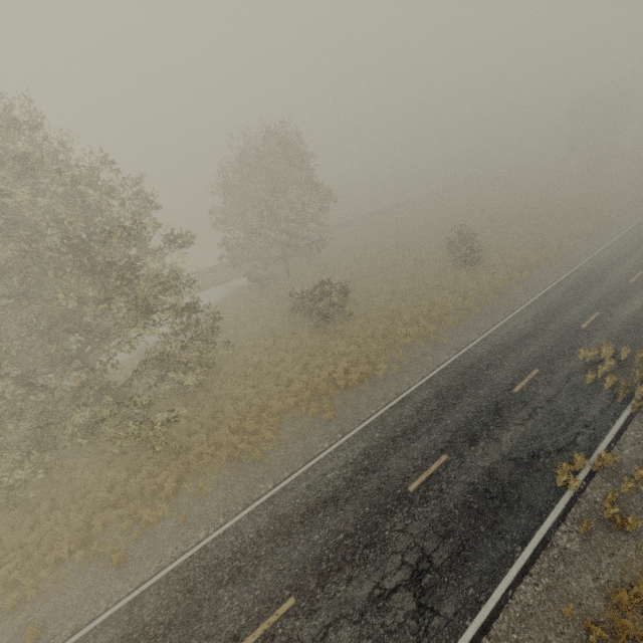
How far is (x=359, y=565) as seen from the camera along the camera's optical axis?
33.8 feet

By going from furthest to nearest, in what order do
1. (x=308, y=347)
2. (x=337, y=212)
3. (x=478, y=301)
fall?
(x=337, y=212) → (x=478, y=301) → (x=308, y=347)

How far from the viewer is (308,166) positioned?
24797 mm

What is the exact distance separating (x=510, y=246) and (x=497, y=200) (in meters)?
19.4

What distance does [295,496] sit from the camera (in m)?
12.7

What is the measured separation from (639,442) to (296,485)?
13546 mm

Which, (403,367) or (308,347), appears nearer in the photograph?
(403,367)

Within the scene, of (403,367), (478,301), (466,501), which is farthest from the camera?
(478,301)

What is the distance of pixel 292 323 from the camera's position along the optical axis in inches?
992

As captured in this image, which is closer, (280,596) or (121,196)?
(280,596)

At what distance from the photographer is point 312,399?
1769 centimetres

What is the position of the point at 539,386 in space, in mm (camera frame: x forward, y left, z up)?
(15414, -10429, -3107)

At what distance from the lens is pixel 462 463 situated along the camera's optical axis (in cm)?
1267

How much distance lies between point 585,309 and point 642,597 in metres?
16.1

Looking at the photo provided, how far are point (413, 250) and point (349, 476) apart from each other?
2653 centimetres

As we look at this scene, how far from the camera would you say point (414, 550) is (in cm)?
1041

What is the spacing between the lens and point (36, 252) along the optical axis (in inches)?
434

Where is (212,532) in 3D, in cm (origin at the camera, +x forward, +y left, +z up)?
(1212, 411, -798)

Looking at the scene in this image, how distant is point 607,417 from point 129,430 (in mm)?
19728

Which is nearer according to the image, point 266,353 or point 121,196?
point 121,196
